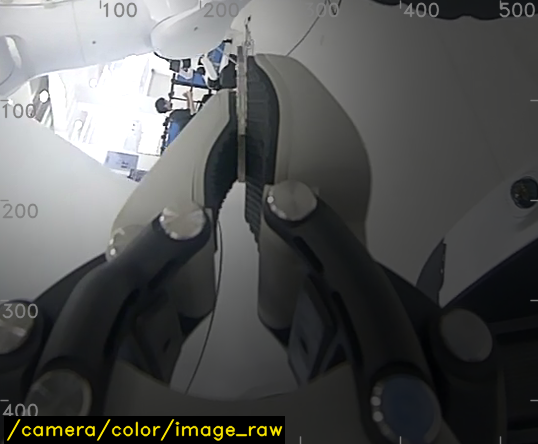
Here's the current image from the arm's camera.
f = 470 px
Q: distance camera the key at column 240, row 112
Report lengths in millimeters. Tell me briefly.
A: Close to 111 mm.
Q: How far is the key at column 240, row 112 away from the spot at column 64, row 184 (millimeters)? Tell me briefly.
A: roughly 370 mm
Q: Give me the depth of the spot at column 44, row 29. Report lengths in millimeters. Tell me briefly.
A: Approximately 548 mm.
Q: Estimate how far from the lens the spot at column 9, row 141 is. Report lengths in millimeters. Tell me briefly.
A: 408 mm from the camera.
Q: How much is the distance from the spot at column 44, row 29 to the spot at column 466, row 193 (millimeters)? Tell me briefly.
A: Approximately 1177 mm.
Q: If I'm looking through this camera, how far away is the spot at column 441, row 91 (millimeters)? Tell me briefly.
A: Roughly 1526 mm from the viewpoint.
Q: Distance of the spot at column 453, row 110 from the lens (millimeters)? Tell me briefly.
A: Estimated at 1447 mm.
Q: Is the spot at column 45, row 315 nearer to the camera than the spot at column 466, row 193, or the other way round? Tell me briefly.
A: The spot at column 45, row 315 is the nearer one.
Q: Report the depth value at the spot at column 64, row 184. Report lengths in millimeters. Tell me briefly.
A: Estimated at 433 mm.
